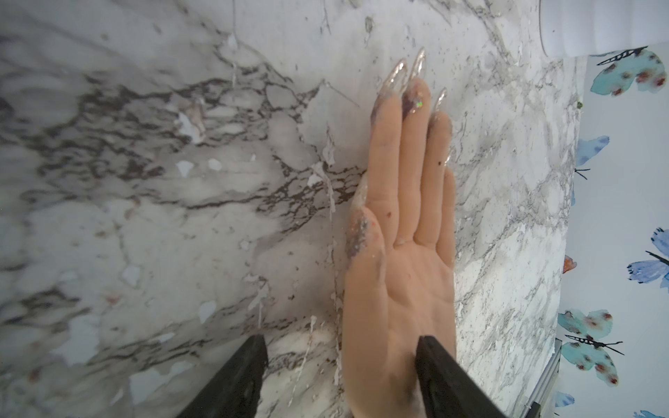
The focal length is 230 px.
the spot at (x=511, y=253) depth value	28.2 cm.
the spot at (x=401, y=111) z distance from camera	10.1 cm.
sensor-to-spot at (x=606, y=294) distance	51.0 cm.
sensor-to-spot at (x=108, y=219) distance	6.7 cm.
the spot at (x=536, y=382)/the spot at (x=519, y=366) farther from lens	The spot at (x=536, y=382).
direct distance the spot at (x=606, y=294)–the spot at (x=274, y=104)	77.0 cm.
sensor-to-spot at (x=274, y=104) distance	9.2 cm.
